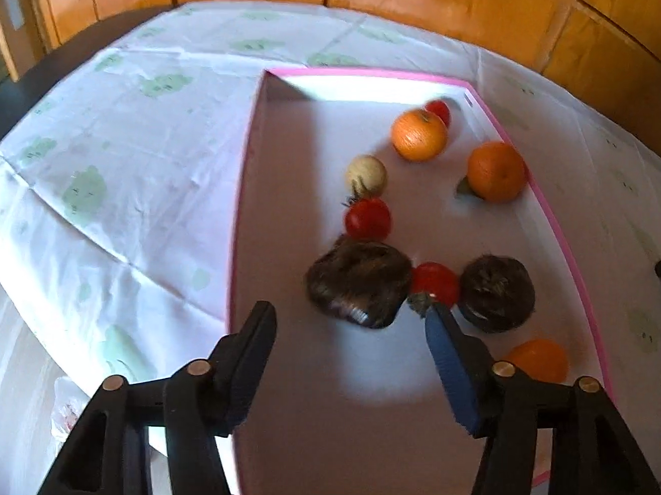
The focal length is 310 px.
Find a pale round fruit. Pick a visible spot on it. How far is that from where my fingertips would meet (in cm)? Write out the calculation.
Where the fingertips would meet: at (348, 305), depth ≈ 13.1 cm
Pale round fruit: at (366, 174), depth ≈ 17.4 cm
Forward = object depth − fingertip depth = 17.4 − 13.1 = 4.3 cm
Right of the fingertips ≈ 1.0 cm
Down from the fingertips ≈ -6.3 cm
Total distance = √(forward² + right² + down²) = √(4.3² + 1.0² + (-6.3)²) = 7.7 cm
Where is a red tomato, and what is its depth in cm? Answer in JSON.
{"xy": [436, 282], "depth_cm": 13.8}
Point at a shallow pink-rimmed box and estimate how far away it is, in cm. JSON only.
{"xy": [532, 231], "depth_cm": 18.6}
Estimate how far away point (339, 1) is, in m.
0.429
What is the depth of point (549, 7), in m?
0.314
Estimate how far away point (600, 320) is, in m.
0.164
